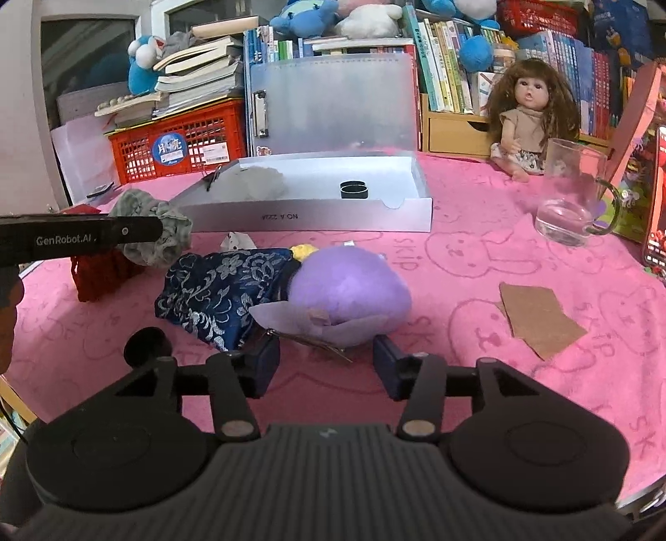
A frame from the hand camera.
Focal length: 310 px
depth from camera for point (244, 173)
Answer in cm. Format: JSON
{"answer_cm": 37.5}

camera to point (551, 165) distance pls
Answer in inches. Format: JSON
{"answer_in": 9.8}

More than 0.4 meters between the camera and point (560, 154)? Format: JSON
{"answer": false}

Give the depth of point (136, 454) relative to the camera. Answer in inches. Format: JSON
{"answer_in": 1.6}

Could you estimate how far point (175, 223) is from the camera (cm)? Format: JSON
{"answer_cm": 21.5}

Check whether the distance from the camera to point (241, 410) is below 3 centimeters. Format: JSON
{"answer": false}

